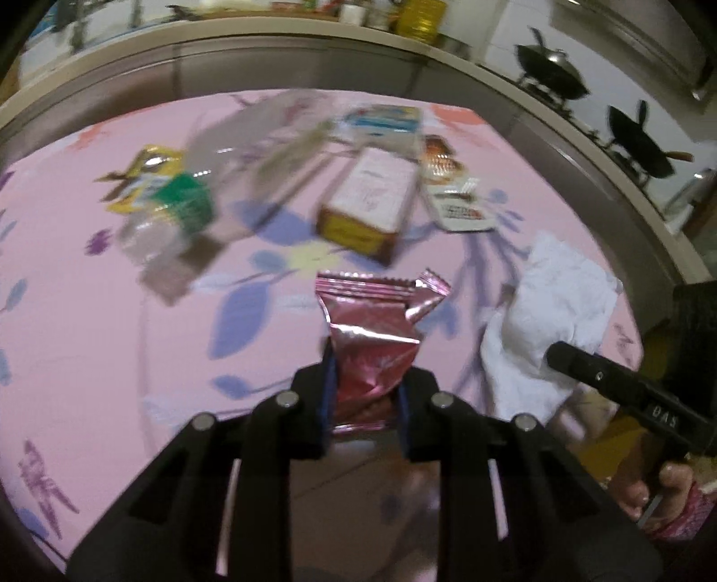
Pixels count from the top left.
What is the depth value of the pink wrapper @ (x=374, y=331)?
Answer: 0.102m
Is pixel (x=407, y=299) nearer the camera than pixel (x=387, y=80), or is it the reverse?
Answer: pixel (x=407, y=299)
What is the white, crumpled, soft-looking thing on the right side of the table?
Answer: A cloth or paper towel
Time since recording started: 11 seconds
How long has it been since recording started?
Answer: It has been 11 seconds since recording started.
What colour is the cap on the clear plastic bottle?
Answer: Green and white
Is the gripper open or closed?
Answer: The gripper is closed around a shiny packet.
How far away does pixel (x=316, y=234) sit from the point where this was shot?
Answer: 0.190m
